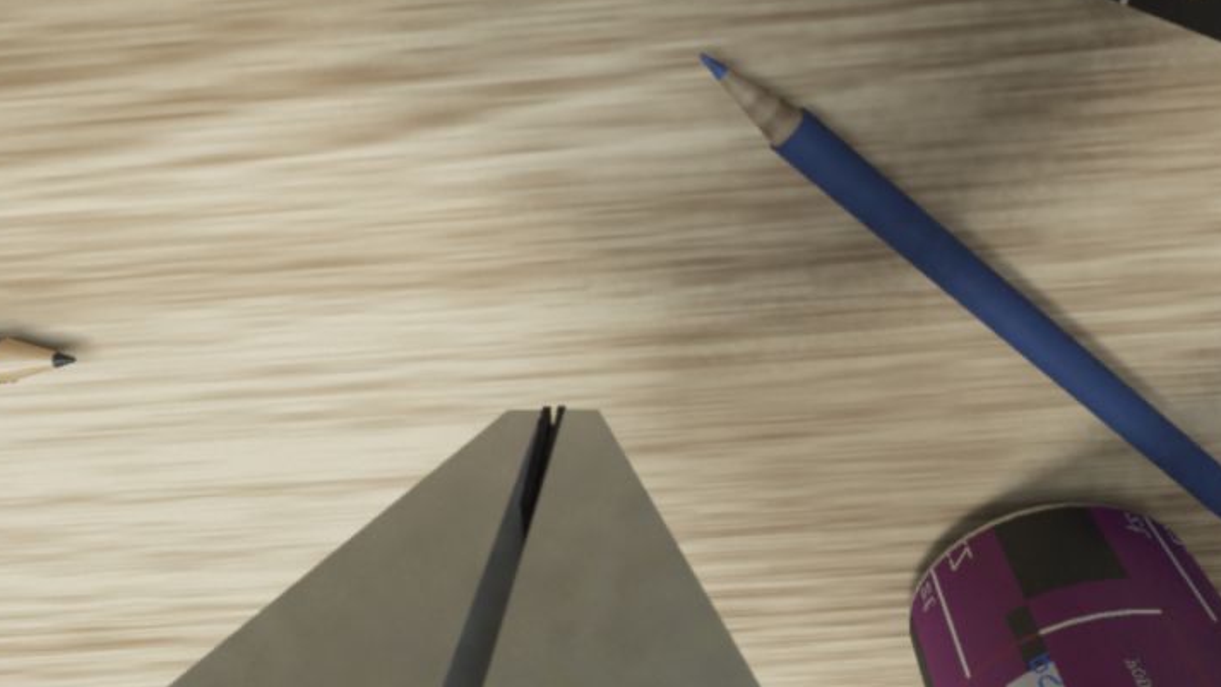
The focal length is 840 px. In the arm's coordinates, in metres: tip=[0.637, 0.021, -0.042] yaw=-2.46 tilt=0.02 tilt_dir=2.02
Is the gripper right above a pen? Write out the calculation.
Pen: at (1000, 307)
Going straight down, the gripper lands at: (583, 303)
Gap right in the image: about 0.062 m
Gap up in the image: about 0.004 m
Image right, in the arm's axes = (cos(yaw), sin(yaw)) = (cos(-2.46), sin(-2.46)) = (-0.777, -0.630)
Image up, in the arm's axes = (-sin(yaw), cos(yaw)) = (0.630, -0.777)
Move = gap right * image right + gap up * image up = 0.062 * (-0.777, -0.630) + 0.004 * (0.630, -0.777) = (-0.046, -0.042) m
Target = tip + move = (0.637, 0.021) + (-0.046, -0.042) = (0.591, -0.021) m
Length of the move = sqrt((-0.046)^2 + (-0.042)^2) = 0.062 m
Lined up (within 0.02 m)? 0.062 >= 0.02, so no
